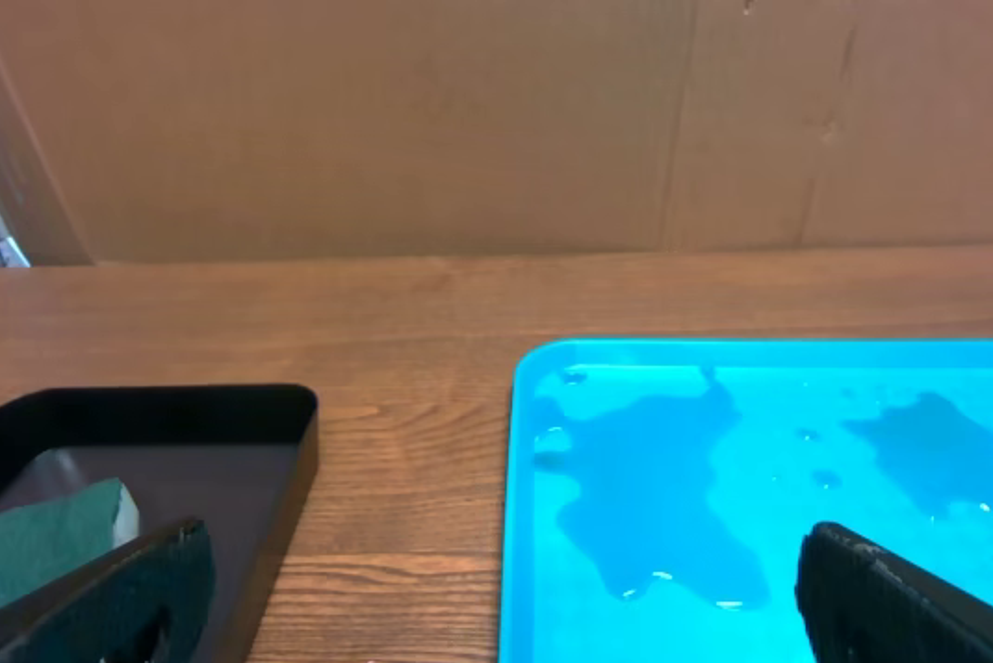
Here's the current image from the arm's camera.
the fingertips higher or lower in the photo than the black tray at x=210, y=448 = lower
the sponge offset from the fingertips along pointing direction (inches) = 5.1
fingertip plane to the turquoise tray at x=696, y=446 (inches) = 8.6
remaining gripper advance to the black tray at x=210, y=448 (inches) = 8.8
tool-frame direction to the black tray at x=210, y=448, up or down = down
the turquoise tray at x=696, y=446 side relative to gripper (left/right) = right
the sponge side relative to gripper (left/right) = left
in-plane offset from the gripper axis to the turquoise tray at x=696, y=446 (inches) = 4.4 to the right, 5.6 down
